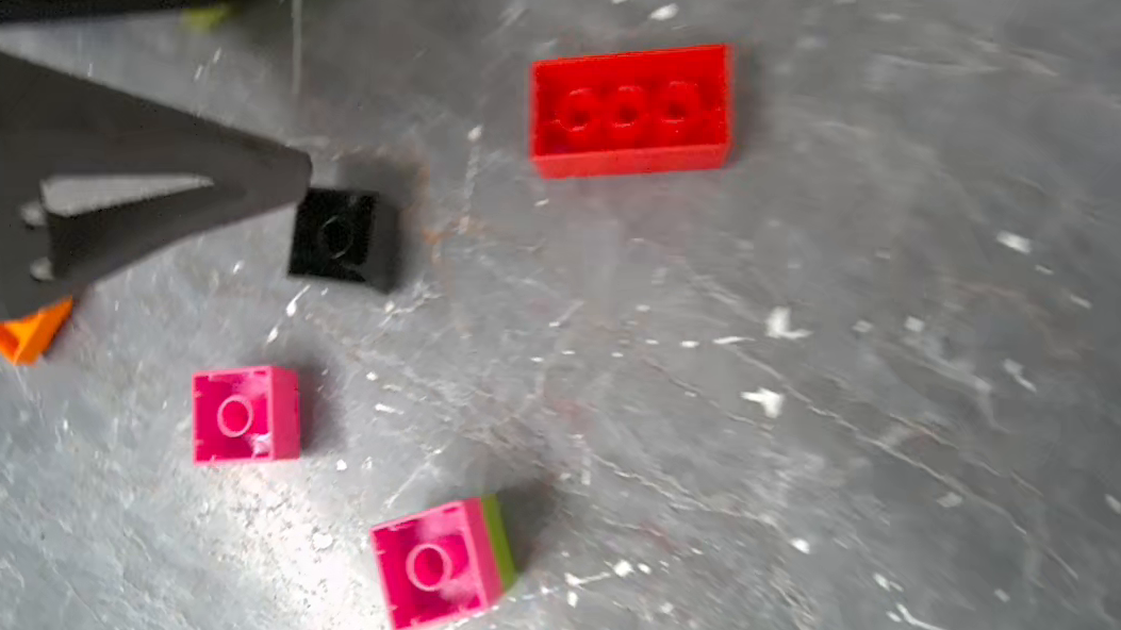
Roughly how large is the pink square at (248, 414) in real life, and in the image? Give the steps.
True span: about 3.7 cm
Edge pixels: (193, 417), (298, 412)
Span in pixels = sqrt((298 - 193)^2 + (417 - 412)^2) = 105 px
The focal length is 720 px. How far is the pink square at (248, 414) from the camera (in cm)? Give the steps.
Distance = focal length * true span / span in pixels = 720 * 3.7 / 105 = 25.4 cm
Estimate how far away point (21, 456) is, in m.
0.29
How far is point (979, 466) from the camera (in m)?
0.23
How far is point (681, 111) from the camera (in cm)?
23.1
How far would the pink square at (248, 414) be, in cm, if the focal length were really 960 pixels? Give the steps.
Distance = focal length * true span / span in pixels = 960 * 3.7 / 105 = 33.8 cm
